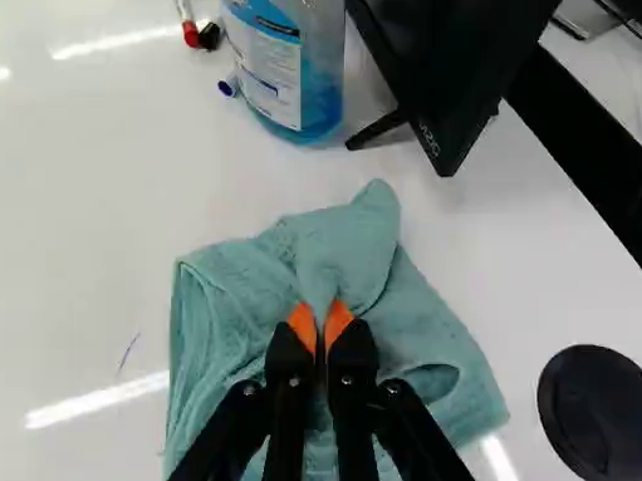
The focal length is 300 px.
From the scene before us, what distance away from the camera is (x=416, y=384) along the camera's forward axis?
0.17 meters

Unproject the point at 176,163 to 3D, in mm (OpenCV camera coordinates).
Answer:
(-134, -70, 282)

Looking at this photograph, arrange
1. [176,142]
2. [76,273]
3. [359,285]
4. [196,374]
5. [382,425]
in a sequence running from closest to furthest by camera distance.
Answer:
1. [382,425]
2. [196,374]
3. [359,285]
4. [76,273]
5. [176,142]

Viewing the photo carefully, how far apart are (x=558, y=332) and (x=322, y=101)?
0.25 meters

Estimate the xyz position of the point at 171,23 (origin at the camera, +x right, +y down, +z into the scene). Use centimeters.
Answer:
(-18.2, -26.4, 37.7)

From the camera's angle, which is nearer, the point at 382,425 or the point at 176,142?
the point at 382,425

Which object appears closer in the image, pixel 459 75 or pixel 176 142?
pixel 459 75

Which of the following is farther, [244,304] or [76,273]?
[76,273]

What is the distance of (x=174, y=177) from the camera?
0.28 m

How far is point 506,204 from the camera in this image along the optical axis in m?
0.26

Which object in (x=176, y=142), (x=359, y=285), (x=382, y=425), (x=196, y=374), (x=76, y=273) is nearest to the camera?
(x=382, y=425)

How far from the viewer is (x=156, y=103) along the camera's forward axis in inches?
12.46

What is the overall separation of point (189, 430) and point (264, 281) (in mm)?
93

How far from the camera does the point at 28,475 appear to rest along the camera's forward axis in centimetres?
16.9

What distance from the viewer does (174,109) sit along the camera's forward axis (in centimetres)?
31.3

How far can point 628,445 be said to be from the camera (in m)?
0.18

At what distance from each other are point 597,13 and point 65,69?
62.4 centimetres

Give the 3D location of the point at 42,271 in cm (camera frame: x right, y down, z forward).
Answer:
(-22.3, 2.5, 23.3)

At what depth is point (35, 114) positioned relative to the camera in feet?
1.01

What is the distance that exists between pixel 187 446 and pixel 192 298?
0.274ft

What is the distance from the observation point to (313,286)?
0.19 meters

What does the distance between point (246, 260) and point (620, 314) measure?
0.28 metres

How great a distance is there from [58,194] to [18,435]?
0.19 metres
